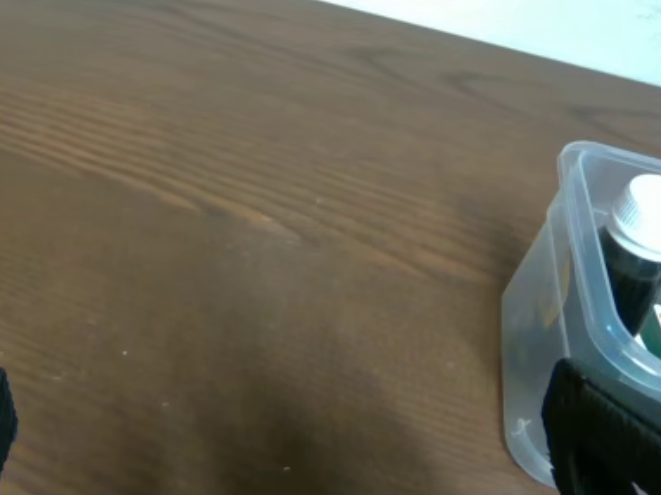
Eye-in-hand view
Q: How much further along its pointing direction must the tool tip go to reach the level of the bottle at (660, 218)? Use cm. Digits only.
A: 11.1
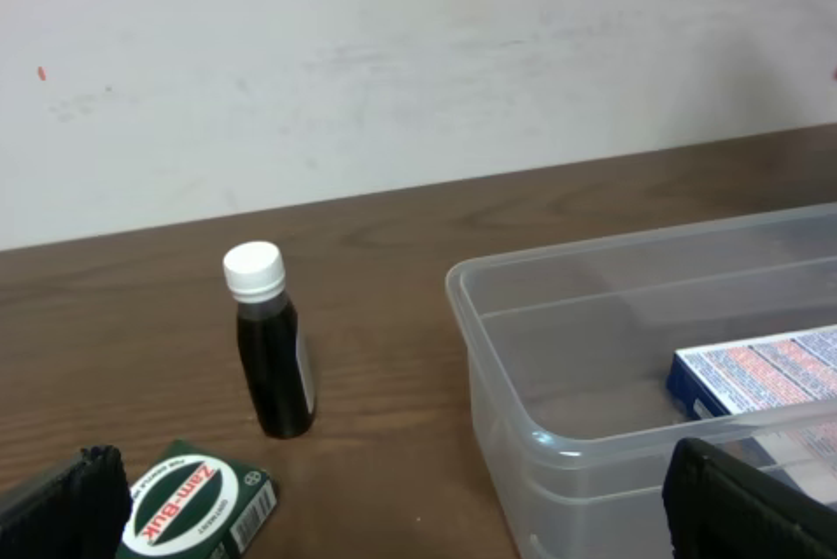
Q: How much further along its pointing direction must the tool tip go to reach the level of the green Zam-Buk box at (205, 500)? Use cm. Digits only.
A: 13.0
